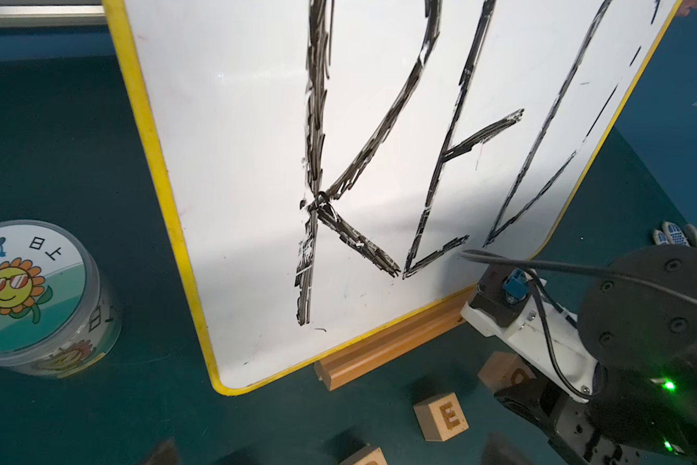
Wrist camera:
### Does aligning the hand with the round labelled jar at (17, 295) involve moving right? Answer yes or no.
No.

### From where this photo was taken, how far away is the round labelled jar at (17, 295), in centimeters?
20.4 centimetres.

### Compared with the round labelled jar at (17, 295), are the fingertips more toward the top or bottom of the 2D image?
Bottom.

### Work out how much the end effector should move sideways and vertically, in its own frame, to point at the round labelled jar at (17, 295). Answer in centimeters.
Left: 18.0 centimetres, then down: 2.9 centimetres.

